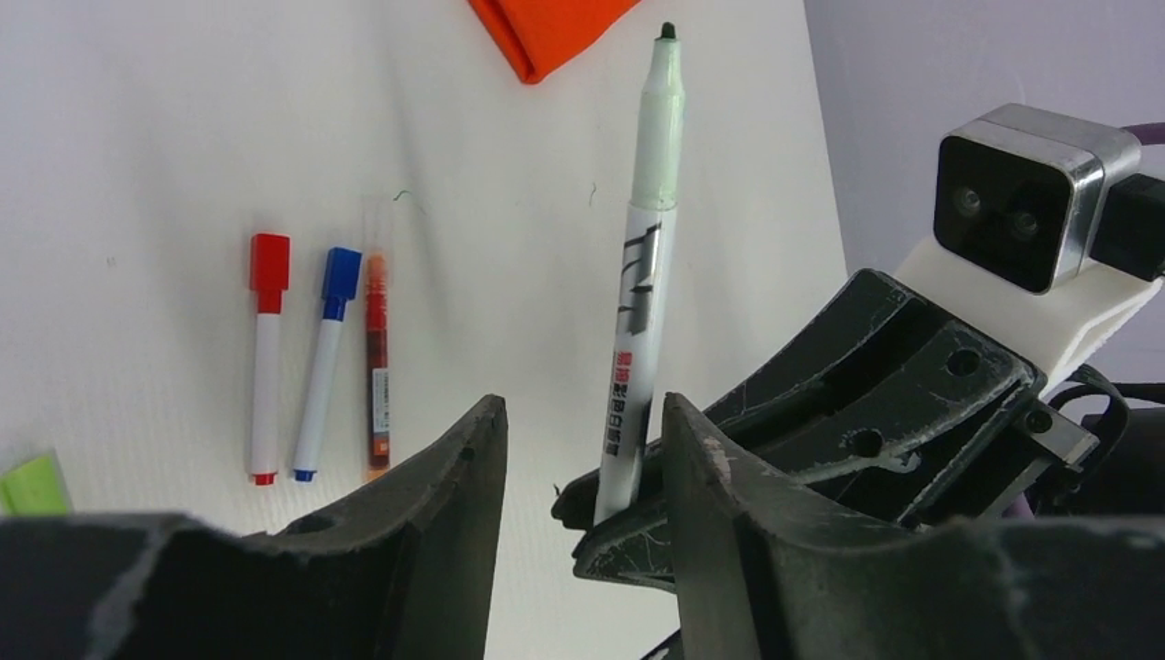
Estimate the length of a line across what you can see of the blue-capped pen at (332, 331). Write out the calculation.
Physical span: about 10.3 cm
Opposite edges: (307, 481), (346, 249)
Apparent span = sqrt((346 - 307)^2 + (481 - 249)^2) = 235 px
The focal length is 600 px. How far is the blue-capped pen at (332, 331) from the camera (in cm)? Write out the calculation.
Distance = focal length * physical span / apparent span = 600 * 10.3 / 235 = 26.3 cm
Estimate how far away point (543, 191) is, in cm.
36.3
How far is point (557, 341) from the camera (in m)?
0.36
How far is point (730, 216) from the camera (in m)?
0.50
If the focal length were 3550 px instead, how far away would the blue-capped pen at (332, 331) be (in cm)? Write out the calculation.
Distance = focal length * physical span / apparent span = 3550 * 10.3 / 235 = 155.6 cm
